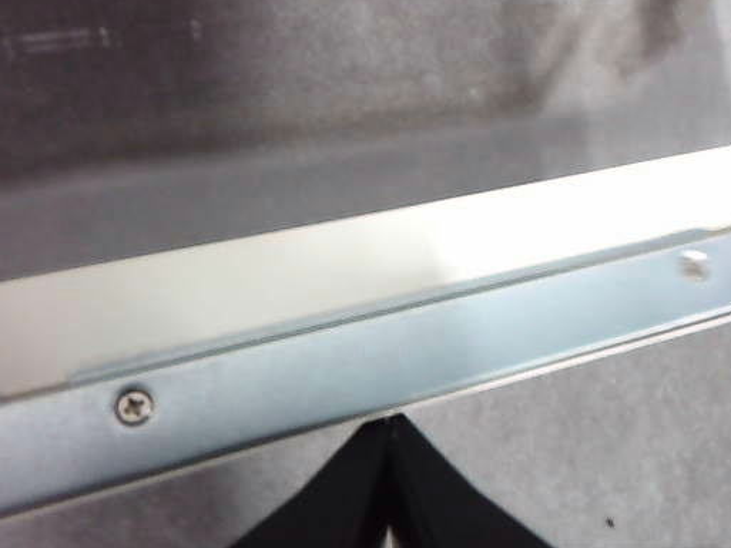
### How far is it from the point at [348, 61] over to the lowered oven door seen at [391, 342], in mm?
Best guess: 97mm.

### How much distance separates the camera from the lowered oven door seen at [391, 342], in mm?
It's roughly 147mm from the lens.

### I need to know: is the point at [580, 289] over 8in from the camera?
No

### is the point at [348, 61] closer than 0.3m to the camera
Yes

